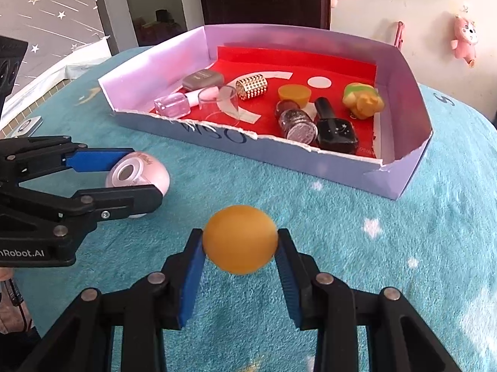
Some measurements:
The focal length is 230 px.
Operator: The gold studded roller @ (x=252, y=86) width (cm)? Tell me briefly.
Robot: Close to 3.8 cm.
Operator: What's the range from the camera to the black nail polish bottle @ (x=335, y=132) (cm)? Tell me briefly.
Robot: Estimated at 17.6 cm.
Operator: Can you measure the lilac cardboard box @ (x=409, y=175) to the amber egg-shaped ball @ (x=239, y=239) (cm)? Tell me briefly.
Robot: roughly 12.3 cm
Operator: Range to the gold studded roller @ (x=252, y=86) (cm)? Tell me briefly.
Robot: It's about 24.7 cm away.
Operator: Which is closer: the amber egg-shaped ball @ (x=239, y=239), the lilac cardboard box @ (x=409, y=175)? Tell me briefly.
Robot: Going with the amber egg-shaped ball.
